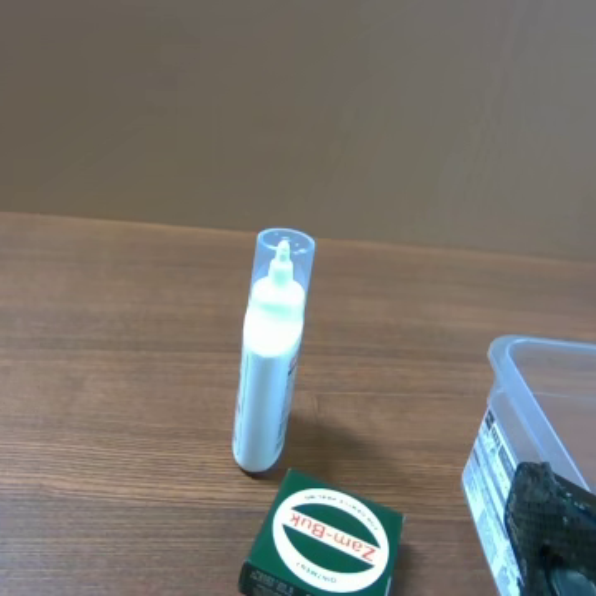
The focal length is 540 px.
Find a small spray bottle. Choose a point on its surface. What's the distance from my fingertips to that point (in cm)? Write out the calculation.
Where the fingertips would meet: pixel (247, 490), depth ≈ 9.5 cm
Small spray bottle: pixel (272, 315), depth ≈ 27.2 cm
Forward = object depth − fingertip depth = 27.2 − 9.5 = 17.7 cm
Right of the fingertips ≈ 1.1 cm
Down from the fingertips ≈ -2.6 cm
Total distance = √(forward² + right² + down²) = √(17.7² + 1.1² + (-2.6)²) = 17.9 cm
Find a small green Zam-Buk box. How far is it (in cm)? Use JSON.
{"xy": [326, 540], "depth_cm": 25.6}
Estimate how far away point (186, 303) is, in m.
0.481
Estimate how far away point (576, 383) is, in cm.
29.8
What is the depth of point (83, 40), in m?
0.526
